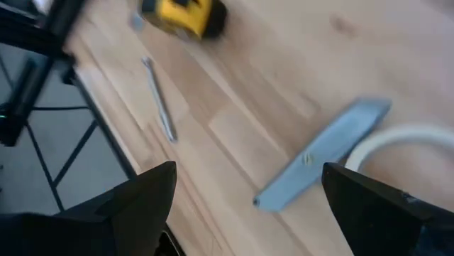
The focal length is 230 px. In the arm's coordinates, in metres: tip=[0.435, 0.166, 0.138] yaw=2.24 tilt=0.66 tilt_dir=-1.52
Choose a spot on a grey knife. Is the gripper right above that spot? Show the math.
Grey knife: pixel (323, 156)
Where the gripper would land: (309, 150)
Error right in the image ≈ 0.011 m
Error up in the image ≈ -0.004 m
Image right, in the arm's axes = (cos(yaw), sin(yaw)) = (cos(2.24), sin(2.24)) = (-0.620, 0.784)
Image up, in the arm's axes = (-sin(yaw), cos(yaw)) = (-0.784, -0.620)
Move = error right × image right + error up × image up = 0.011 × (-0.620, 0.784) + (-0.004) × (-0.784, -0.620) = (-0.004, 0.011) m
Target = tip + move = (0.435, 0.166) + (-0.004, 0.011) = (0.431, 0.177) m
Length of the move = √((-0.004)² + 0.011²) = 0.012 m
Lined up (within 0.02 m)? 0.012 < 0.02, so yes
